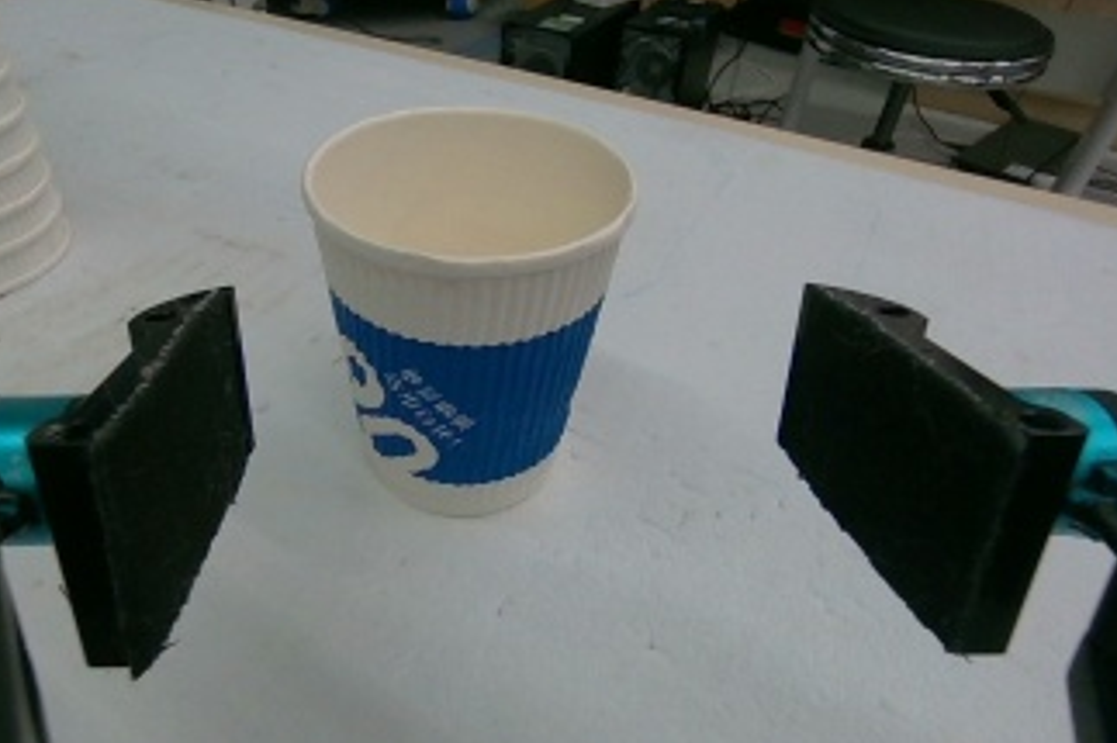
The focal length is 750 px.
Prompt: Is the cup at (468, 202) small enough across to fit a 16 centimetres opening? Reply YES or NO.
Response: YES.

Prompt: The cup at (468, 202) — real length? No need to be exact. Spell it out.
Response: Eleven centimetres.

